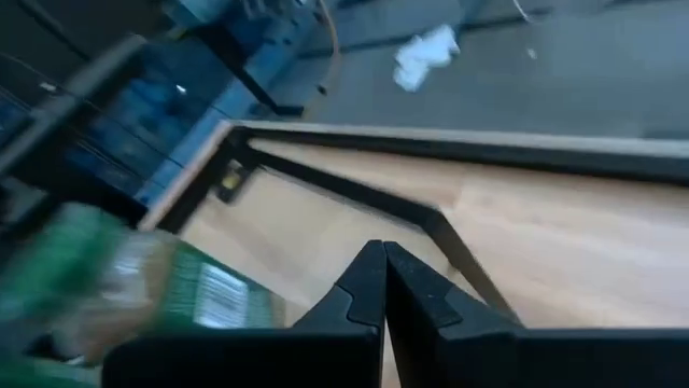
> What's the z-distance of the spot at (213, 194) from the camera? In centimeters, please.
64.6 centimeters
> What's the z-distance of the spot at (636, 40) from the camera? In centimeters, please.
129.5 centimeters
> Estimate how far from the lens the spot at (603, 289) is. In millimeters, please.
242 millimeters
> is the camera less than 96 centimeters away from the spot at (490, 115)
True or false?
false
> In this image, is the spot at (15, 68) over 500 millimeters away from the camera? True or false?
true
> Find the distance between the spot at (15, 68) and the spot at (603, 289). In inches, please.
55.0 inches
